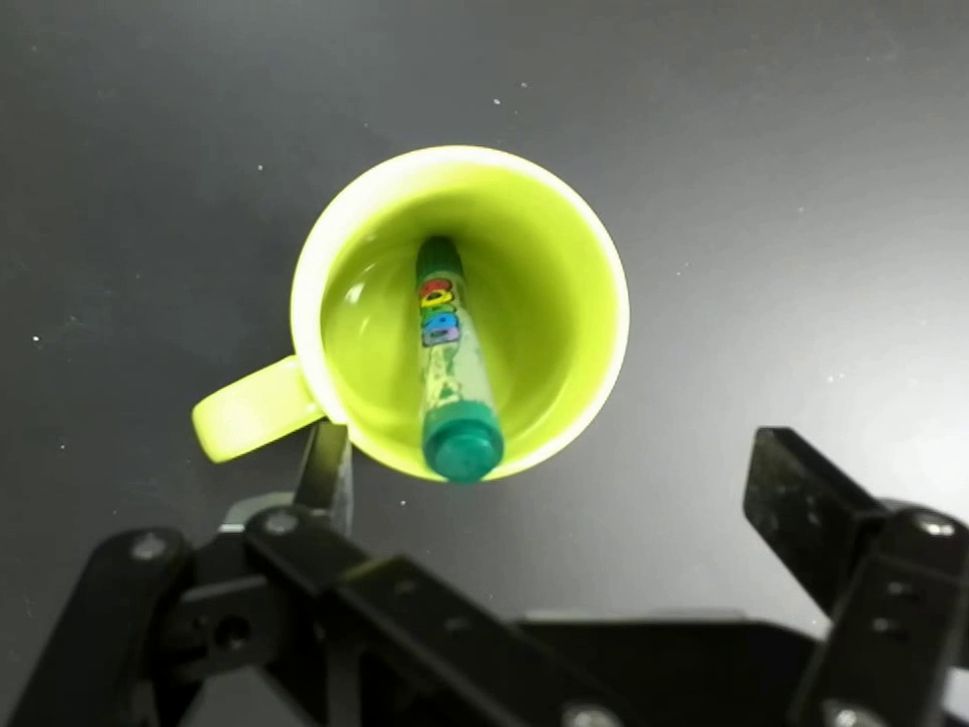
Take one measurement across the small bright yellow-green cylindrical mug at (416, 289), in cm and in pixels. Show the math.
Physical span ~ 8.1 cm
Opposite edges: (401, 471), (429, 148)
Apparent span = sqrt((429 - 401)**2 + (471 - 148)**2) = 324 px
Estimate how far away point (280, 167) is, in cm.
28.1
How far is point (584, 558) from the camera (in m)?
0.28
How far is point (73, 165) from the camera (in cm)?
27.3
